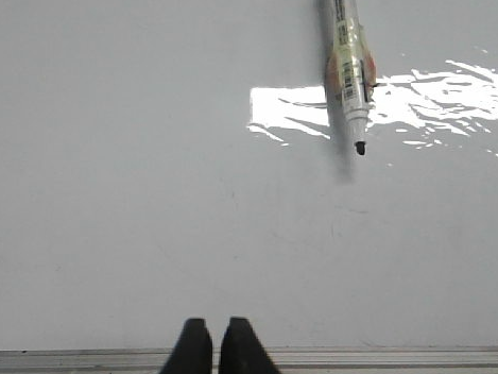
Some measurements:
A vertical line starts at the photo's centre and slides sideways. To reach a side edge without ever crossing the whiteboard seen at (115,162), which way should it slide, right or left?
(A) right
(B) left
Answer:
A
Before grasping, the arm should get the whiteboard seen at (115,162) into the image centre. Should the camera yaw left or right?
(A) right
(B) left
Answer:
B
